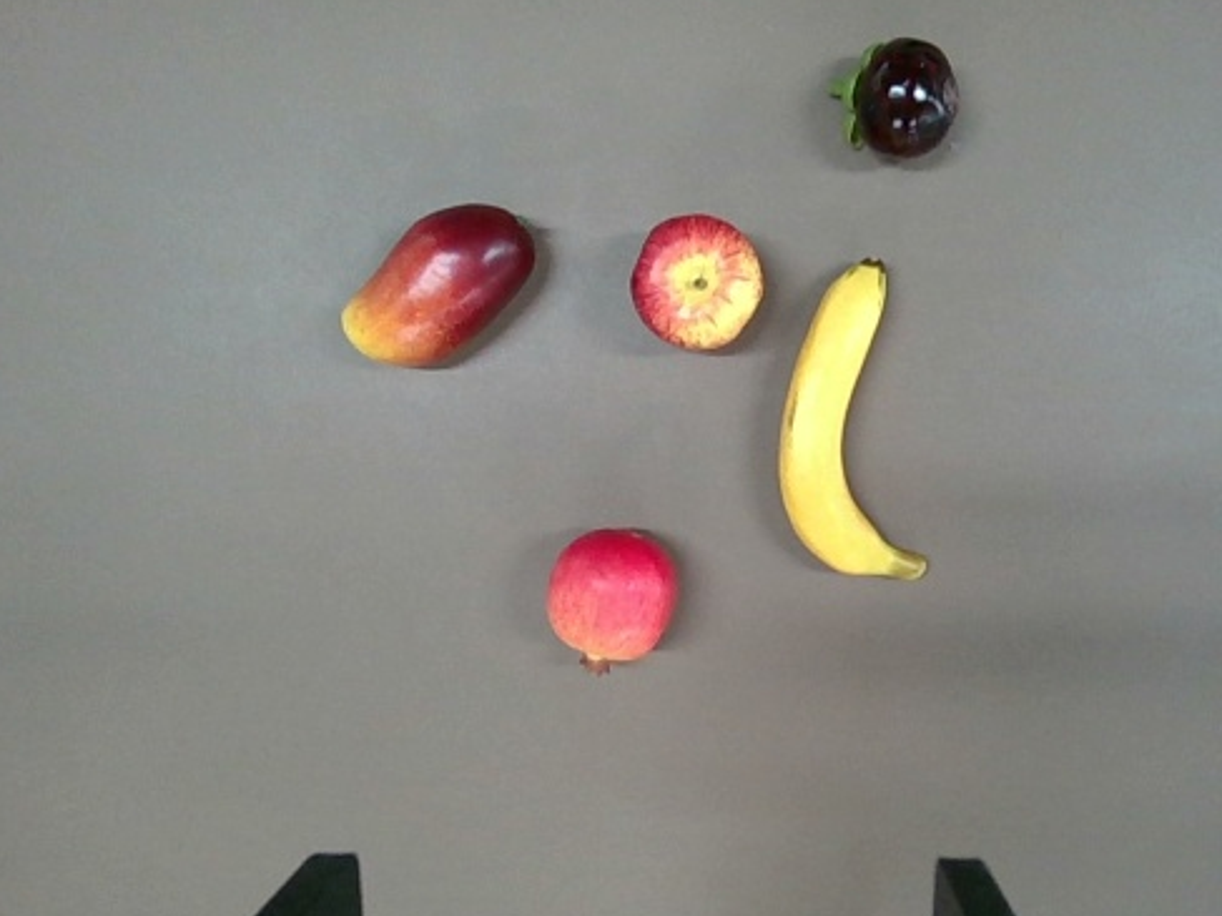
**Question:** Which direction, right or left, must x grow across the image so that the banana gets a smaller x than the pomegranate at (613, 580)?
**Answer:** left

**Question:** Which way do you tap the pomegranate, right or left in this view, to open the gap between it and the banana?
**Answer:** left

